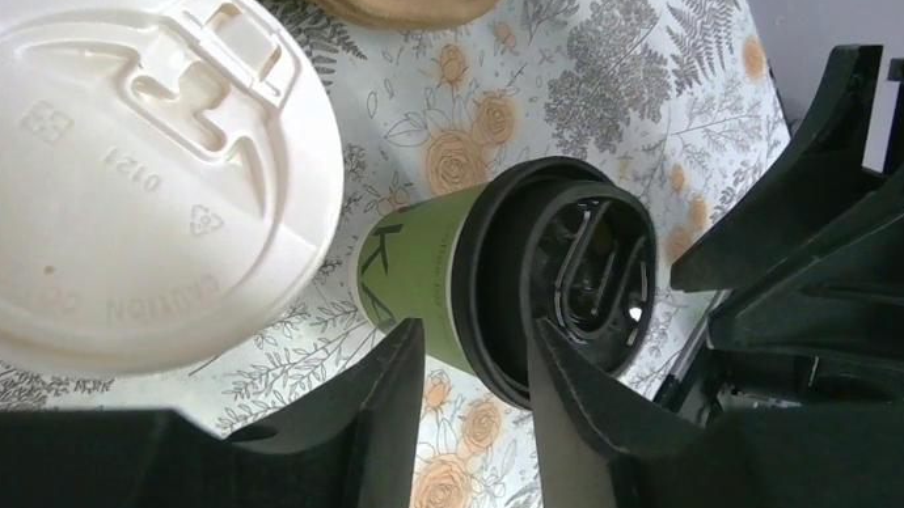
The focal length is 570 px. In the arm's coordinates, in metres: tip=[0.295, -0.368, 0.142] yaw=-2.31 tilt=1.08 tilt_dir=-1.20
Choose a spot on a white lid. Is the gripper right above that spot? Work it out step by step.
White lid: at (138, 178)
Going straight down, the gripper lands at: (292, 301)
Offset right in the picture ≈ -0.076 m
Offset up in the picture ≈ 0.030 m
Picture right, in the arm's axes = (cos(yaw), sin(yaw)) = (cos(-2.31), sin(-2.31)) = (-0.674, -0.739)
Picture up, in the arm's axes = (-sin(yaw), cos(yaw)) = (0.739, -0.674)
Move = offset right × picture right + offset up × picture up = -0.076 × (-0.674, -0.739) + 0.030 × (0.739, -0.674) = (0.073, 0.036) m
Target = tip + move = (0.295, -0.368) + (0.073, 0.036) = (0.368, -0.332) m
Length of the move = √(0.073² + 0.036²) = 0.081 m
Lined up (within 0.02 m)? 0.081 ≥ 0.02, so no
